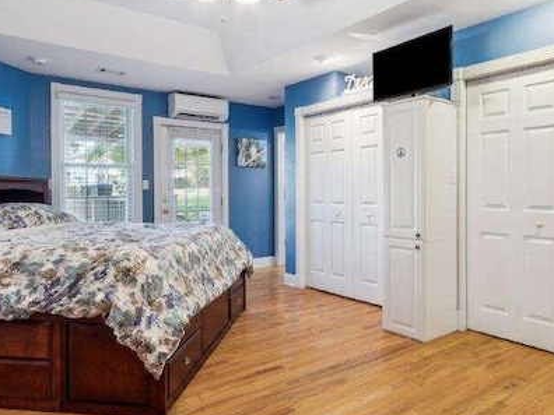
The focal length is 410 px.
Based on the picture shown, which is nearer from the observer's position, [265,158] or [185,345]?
[185,345]

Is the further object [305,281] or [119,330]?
[305,281]

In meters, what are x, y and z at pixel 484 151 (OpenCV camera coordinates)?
(1.65, -0.45, 3.20)

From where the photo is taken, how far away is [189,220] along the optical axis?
5.50 m

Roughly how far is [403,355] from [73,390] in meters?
2.07

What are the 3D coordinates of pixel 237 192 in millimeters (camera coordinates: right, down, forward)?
(-582, -234, 5902)

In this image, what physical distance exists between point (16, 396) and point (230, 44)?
3.52 meters

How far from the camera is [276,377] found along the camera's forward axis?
2545 mm

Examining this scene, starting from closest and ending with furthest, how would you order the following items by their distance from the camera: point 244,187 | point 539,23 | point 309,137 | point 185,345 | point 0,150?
point 185,345, point 539,23, point 0,150, point 309,137, point 244,187

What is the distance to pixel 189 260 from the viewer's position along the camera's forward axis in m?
2.56

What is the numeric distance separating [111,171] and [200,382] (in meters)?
3.17

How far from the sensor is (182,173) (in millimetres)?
5426

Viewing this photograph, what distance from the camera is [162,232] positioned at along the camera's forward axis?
3.01m

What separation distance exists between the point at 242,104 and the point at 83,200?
2556 millimetres

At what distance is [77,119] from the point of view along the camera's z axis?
15.1 ft

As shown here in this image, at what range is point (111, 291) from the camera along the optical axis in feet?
6.63

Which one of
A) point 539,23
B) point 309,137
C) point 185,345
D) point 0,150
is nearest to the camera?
point 185,345

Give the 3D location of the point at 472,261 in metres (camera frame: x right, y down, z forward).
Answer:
(1.59, 0.44, 3.34)

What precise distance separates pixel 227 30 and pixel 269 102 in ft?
6.12

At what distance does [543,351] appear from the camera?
2.95 metres

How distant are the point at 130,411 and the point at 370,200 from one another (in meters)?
2.92

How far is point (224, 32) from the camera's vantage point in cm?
417

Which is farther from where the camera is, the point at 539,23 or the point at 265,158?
the point at 265,158
